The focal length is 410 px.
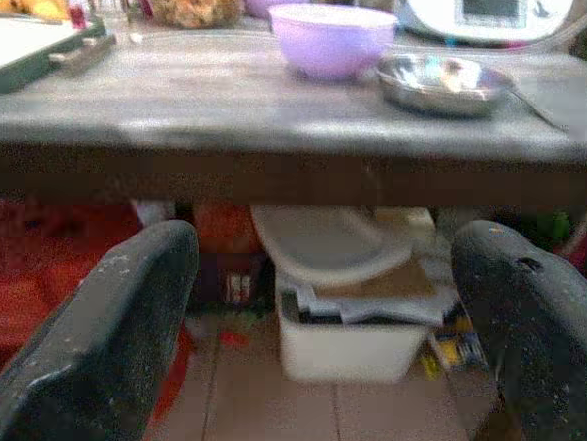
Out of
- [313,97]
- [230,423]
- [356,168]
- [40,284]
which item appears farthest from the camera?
[230,423]

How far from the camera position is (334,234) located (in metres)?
0.921

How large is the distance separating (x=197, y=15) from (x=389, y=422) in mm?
884

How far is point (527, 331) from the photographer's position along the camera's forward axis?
0.232 feet

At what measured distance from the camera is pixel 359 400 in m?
0.926

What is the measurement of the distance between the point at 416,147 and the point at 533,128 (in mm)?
135

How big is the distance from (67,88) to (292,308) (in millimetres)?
557

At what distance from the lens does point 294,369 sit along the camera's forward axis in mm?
889

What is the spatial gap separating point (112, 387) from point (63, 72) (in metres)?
0.461

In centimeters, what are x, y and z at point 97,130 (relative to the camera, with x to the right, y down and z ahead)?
(-15.5, -7.1, 32.2)

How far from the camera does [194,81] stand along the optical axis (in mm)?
431

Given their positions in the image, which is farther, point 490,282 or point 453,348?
point 453,348

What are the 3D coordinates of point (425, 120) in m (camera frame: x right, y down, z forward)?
(0.120, -0.092, 0.369)

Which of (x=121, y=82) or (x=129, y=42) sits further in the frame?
(x=129, y=42)

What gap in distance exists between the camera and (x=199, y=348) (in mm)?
1002

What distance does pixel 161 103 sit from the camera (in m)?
0.373

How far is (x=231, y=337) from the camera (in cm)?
103.4
